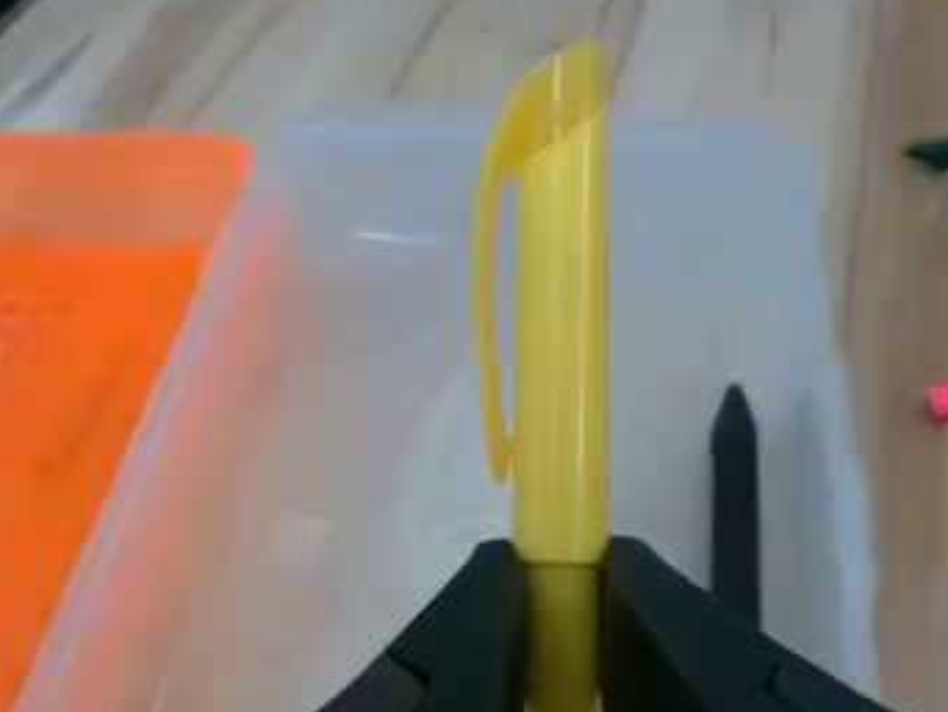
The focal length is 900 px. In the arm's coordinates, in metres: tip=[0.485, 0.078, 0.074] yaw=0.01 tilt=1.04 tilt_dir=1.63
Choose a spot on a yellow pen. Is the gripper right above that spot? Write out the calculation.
Yellow pen: at (550, 134)
Where the gripper would land: (568, 587)
Offset right in the picture: about 0.001 m
Offset up in the picture: about 0.039 m
Picture right, in the arm's axes = (cos(yaw), sin(yaw)) = (cos(0.01), sin(0.01)) = (1.000, 0.010)
Picture up, in the arm's axes = (-sin(yaw), cos(yaw)) = (-0.010, 1.000)
Move = offset right * picture right + offset up * picture up = 0.001 * (1.000, 0.010) + 0.039 * (-0.010, 1.000) = (0.001, 0.039) m
Target = tip + move = (0.485, 0.078) + (0.001, 0.039) = (0.486, 0.117) m
Length of the move = sqrt(0.001^2 + 0.039^2) = 0.039 m
Lined up (within 0.02 m)? 0.039 >= 0.02, so no
